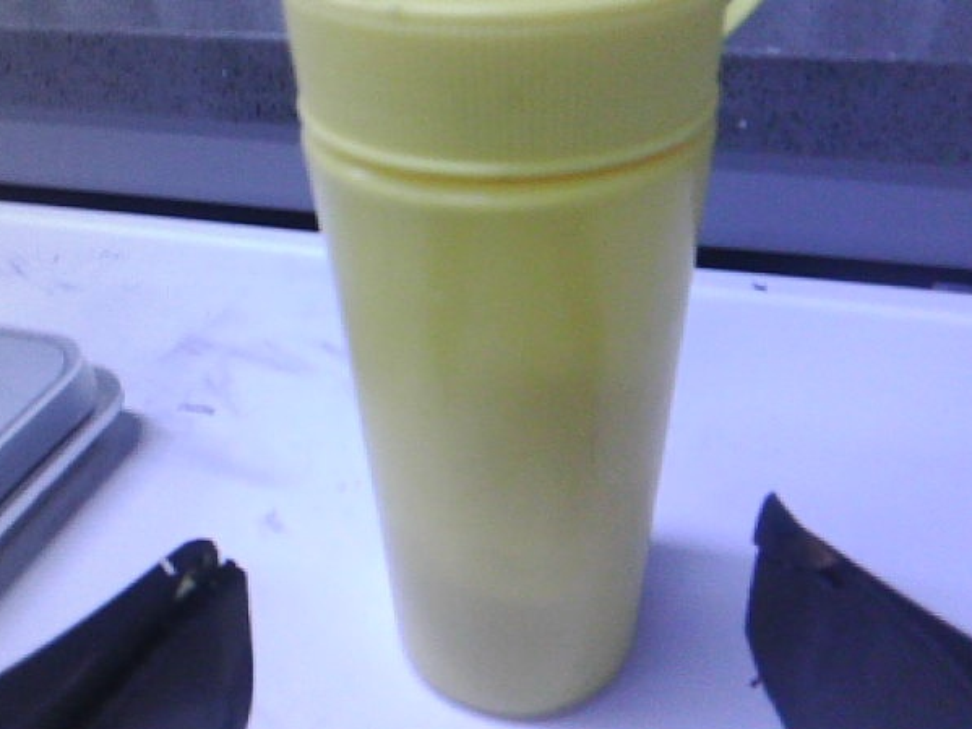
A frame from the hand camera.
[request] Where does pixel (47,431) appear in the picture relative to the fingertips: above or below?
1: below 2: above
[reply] 2: above
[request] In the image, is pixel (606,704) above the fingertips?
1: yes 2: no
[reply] 2: no
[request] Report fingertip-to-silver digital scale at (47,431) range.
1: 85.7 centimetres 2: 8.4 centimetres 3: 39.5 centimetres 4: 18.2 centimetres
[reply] 4: 18.2 centimetres
